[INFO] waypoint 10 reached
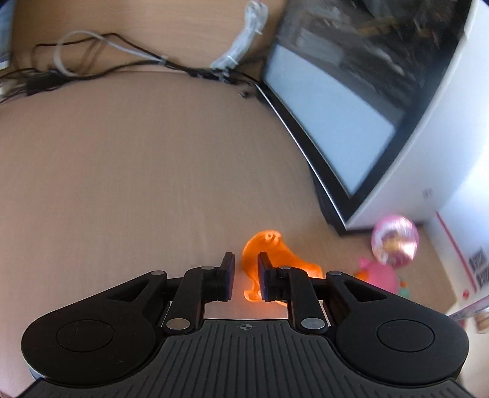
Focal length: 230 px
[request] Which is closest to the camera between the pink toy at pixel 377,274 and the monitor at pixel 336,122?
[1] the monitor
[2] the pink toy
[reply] [2]
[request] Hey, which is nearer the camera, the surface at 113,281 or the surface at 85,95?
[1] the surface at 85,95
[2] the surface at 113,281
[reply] [2]
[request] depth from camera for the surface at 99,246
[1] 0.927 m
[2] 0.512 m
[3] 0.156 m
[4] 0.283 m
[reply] [3]
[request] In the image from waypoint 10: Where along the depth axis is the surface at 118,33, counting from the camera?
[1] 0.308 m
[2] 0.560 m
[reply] [1]
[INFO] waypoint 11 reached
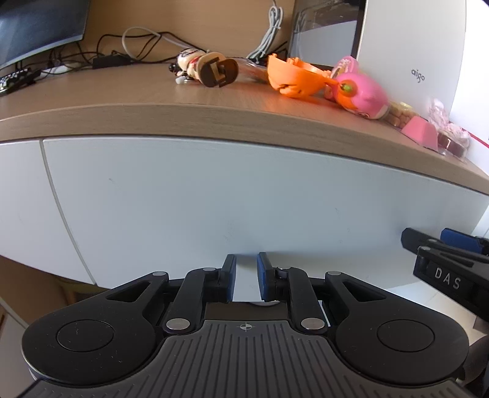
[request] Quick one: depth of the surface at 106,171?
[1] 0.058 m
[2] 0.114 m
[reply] [2]
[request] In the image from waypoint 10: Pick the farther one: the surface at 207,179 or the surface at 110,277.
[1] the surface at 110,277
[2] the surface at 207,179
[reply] [2]
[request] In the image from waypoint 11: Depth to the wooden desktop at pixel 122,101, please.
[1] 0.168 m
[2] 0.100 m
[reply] [2]
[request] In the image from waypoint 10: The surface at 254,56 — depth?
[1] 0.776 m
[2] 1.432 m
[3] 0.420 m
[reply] [3]
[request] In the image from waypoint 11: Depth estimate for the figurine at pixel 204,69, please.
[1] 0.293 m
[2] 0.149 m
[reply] [2]
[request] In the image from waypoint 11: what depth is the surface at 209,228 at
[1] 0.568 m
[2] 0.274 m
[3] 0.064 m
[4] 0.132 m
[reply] [4]
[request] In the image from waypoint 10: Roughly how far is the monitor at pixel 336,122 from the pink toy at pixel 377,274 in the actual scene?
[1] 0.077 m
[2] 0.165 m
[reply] [2]
